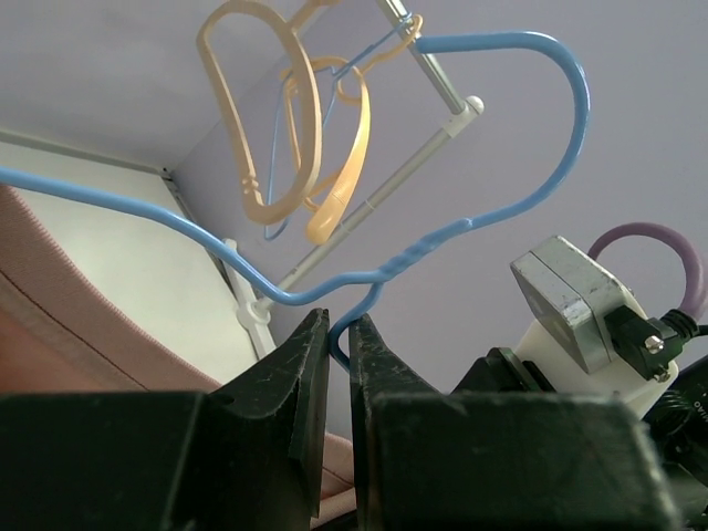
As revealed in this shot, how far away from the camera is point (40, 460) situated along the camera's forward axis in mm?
31

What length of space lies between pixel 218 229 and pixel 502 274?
1.888 feet

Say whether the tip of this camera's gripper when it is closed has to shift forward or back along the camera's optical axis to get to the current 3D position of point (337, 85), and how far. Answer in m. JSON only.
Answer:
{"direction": "forward", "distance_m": 0.358}

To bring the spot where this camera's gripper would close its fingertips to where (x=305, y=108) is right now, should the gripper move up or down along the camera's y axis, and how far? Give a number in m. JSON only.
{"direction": "up", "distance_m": 0.157}

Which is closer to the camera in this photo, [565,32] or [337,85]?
[337,85]

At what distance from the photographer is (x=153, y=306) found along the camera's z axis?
0.632m

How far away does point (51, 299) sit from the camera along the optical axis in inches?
5.08

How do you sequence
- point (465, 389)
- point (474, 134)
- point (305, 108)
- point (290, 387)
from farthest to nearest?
point (474, 134), point (305, 108), point (465, 389), point (290, 387)

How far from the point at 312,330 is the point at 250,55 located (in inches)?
31.76

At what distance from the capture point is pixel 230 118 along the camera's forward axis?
44.3 cm

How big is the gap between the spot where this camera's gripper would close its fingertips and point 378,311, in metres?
0.626

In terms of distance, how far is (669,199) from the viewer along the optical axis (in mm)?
586

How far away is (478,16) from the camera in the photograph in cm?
68.4

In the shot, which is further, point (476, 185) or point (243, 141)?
point (476, 185)

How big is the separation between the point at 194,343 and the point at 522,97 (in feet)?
2.055

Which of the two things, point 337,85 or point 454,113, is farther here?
point 454,113

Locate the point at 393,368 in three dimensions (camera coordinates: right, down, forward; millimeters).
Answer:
(8, 21, 92)

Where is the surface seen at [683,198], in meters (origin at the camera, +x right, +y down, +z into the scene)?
(0.442, -0.099, 0.581)

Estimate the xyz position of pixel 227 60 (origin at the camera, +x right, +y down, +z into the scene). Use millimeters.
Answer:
(-231, -376, 765)

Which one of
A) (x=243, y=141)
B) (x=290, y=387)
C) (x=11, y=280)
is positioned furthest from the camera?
(x=243, y=141)

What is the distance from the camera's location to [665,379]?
16.2cm

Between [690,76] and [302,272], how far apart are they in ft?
2.045

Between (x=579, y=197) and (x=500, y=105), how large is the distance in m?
0.187

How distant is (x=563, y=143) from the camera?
0.637m

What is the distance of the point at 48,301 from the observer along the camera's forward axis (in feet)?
0.423

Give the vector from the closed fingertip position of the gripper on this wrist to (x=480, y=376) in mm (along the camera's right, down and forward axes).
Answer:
(62, 31, 47)

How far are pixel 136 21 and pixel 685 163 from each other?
789 mm
